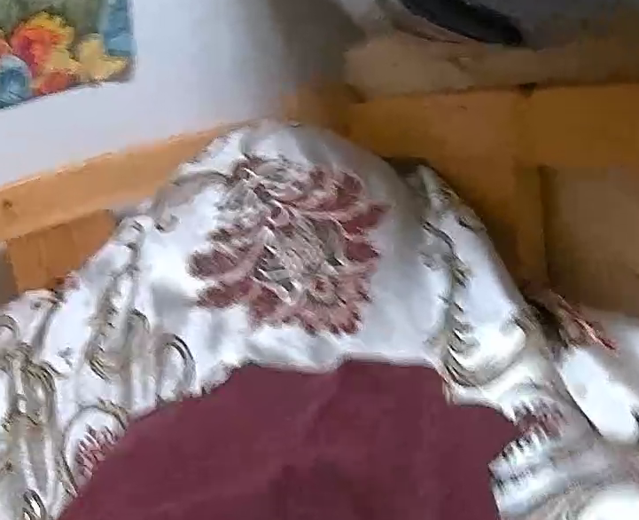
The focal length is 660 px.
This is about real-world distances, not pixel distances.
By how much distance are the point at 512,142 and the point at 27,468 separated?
0.388 metres

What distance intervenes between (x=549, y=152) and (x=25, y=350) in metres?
0.420

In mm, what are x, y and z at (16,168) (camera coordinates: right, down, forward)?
(-342, -118, 683)

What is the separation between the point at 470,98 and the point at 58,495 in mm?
386

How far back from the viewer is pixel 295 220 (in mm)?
498

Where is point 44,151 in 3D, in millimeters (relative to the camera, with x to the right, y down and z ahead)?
(-310, -134, 692)

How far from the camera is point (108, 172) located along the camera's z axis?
0.654m

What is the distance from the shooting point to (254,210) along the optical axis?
51.1 cm

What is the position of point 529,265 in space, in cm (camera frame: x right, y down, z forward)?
(14.6, 0.2, 44.5)

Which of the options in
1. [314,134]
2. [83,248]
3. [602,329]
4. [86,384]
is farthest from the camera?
[83,248]

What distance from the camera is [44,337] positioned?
1.701 ft

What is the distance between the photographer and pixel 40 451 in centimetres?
40.8

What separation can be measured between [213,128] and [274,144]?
0.213 meters

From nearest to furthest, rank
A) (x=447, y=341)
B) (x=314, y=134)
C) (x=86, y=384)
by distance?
1. (x=447, y=341)
2. (x=86, y=384)
3. (x=314, y=134)

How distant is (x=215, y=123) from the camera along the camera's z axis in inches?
29.49

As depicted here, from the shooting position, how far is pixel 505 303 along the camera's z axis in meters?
0.368

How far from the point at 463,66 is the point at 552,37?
8.12 inches

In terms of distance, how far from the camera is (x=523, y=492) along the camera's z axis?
201mm

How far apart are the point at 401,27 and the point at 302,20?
0.329 metres

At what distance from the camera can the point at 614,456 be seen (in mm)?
201

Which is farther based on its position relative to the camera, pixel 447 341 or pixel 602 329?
pixel 447 341

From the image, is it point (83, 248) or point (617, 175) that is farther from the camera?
point (83, 248)

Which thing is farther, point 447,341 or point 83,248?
point 83,248
